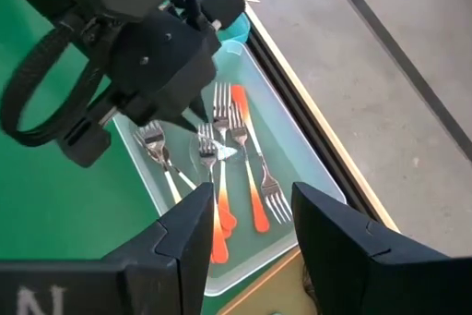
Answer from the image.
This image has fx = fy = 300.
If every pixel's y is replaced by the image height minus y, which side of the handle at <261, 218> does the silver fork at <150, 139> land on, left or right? Left
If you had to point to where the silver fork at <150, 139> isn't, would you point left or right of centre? Right
